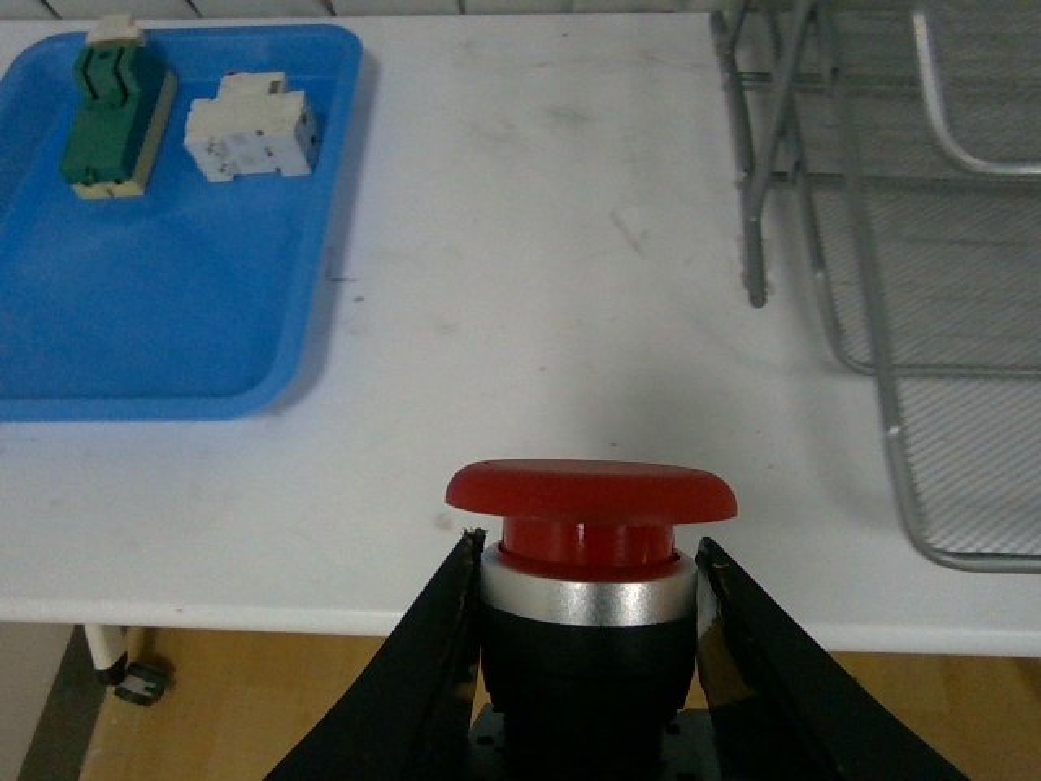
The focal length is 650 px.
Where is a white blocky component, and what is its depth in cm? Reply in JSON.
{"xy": [251, 129], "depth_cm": 43.9}
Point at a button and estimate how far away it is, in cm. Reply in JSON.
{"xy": [591, 529], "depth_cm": 8.2}
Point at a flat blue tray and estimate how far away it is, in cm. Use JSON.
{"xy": [179, 311], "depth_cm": 42.2}
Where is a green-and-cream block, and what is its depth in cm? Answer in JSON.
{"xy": [113, 119], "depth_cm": 46.5}
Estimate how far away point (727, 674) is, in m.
0.08
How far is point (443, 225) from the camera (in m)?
0.44
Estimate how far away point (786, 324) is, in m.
0.38
